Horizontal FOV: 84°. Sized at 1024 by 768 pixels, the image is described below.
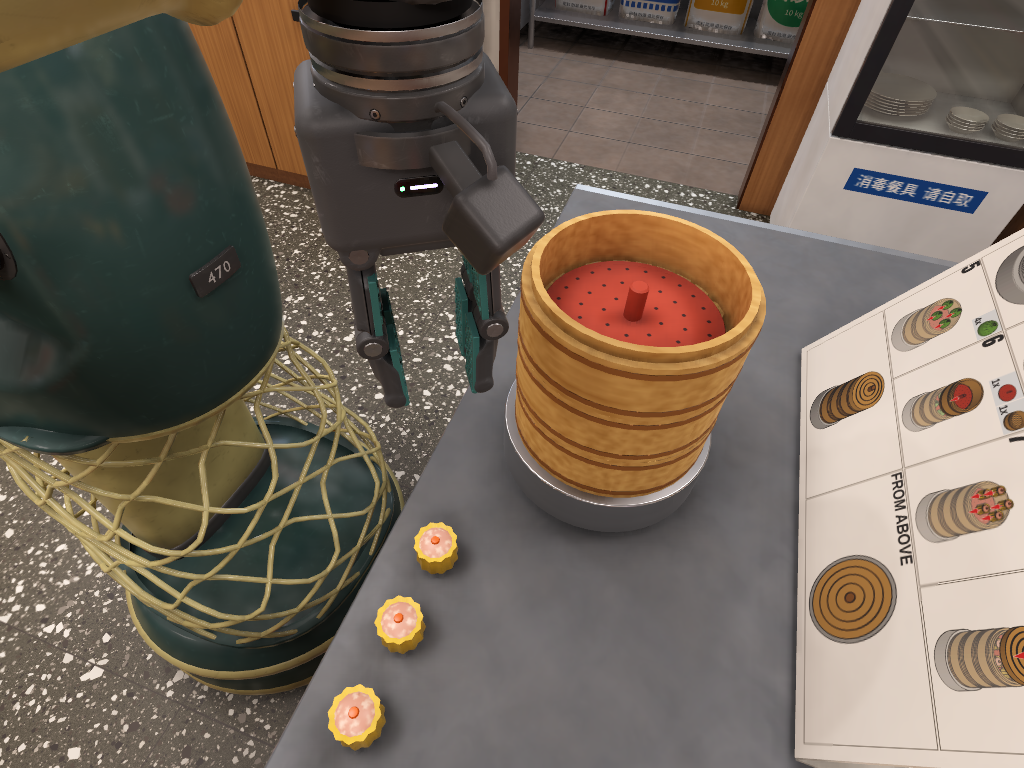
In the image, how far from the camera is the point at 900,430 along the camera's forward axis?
473mm

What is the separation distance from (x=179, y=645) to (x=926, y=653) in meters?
1.130

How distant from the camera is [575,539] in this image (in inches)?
19.47

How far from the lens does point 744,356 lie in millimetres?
380

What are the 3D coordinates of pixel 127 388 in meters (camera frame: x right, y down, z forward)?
(-0.403, 0.005, 0.595)

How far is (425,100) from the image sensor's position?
193 millimetres

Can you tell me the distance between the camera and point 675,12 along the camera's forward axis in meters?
3.322

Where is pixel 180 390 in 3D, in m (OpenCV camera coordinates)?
(-0.370, 0.007, 0.634)

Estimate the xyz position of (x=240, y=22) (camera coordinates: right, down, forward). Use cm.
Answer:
(-92.0, -122.5, 192.2)

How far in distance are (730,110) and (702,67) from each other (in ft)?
1.931

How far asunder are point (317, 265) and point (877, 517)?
1.963 metres

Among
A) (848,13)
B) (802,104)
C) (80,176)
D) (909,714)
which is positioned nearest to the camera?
(909,714)

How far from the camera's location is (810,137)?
6.319 feet

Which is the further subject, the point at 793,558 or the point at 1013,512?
the point at 793,558

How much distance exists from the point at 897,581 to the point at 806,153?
191.4 cm

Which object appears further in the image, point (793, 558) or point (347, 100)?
point (793, 558)

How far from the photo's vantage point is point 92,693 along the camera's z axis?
113.6cm

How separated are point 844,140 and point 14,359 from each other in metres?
1.931

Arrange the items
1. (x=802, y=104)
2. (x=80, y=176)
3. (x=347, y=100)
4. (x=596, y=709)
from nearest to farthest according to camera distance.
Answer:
(x=347, y=100) < (x=596, y=709) < (x=80, y=176) < (x=802, y=104)

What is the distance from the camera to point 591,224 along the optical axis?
44.7 centimetres

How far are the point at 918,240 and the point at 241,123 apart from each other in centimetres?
244.0

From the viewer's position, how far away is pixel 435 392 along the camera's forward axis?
167.7 cm

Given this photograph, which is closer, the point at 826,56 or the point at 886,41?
the point at 886,41
